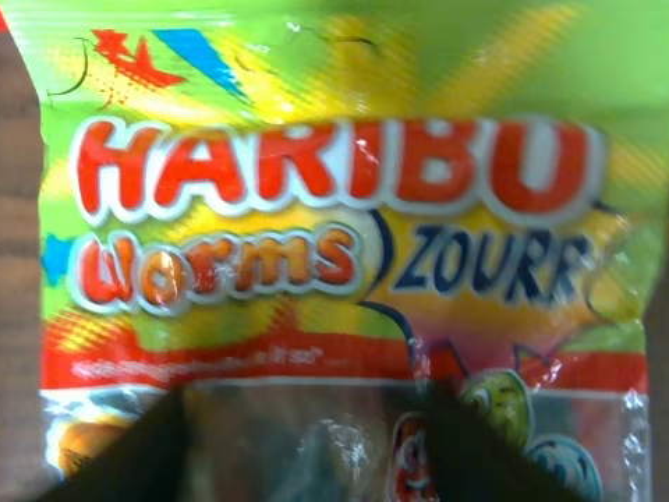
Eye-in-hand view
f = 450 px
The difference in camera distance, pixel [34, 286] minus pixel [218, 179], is 2.3 centimetres.
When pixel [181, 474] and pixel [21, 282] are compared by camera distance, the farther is pixel [21, 282].
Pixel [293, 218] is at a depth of 8.4 centimetres.
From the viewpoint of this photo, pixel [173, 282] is 8.3 centimetres away.
